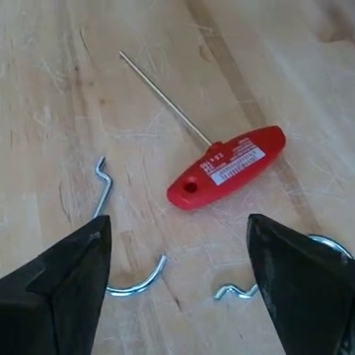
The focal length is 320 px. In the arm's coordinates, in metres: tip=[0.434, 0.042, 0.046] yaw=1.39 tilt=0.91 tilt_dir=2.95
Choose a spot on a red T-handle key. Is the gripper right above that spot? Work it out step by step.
Red T-handle key: at (224, 169)
Going straight down, the gripper lands at: (170, 272)
Error right in the image ≈ 0.028 m
Error up in the image ≈ 0.049 m
Image right, in the arm's axes = (cos(yaw), sin(yaw)) = (cos(1.39), sin(1.39)) = (0.180, 0.984)
Image up, in the arm's axes = (-sin(yaw), cos(yaw)) = (-0.984, 0.180)
Move = error right × image right + error up × image up = 0.028 × (0.180, 0.984) + 0.049 × (-0.984, 0.180) = (-0.043, 0.036) m
New position = tip + move = (0.434, 0.042) + (-0.043, 0.036) = (0.391, 0.078) m
Length of the move = √((-0.043)² + 0.036²) = 0.056 m
Lined up (within 0.02 m)? 0.056 ≥ 0.02, so no
